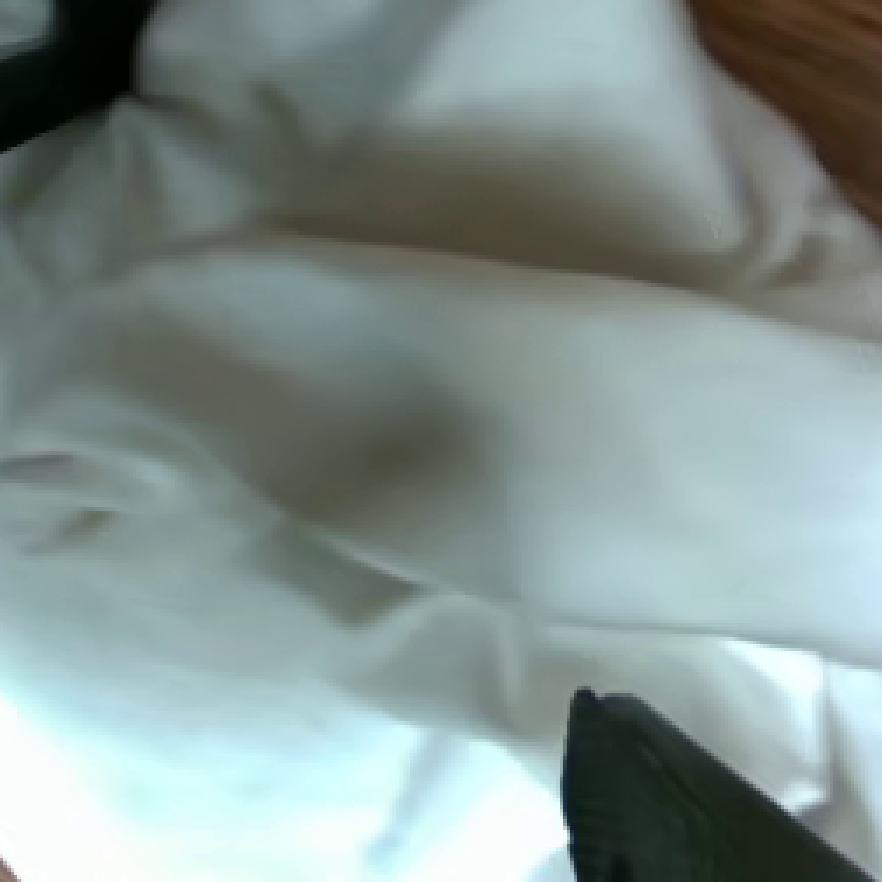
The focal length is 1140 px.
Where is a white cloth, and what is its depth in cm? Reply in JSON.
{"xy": [379, 404], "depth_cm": 13.5}
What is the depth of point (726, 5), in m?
0.150
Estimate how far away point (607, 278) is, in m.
0.127
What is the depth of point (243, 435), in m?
0.140
